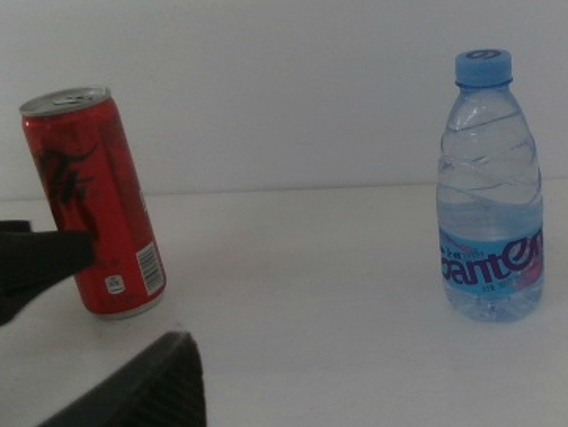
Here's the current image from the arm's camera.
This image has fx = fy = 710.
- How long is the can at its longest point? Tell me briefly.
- Estimated 15.3cm.
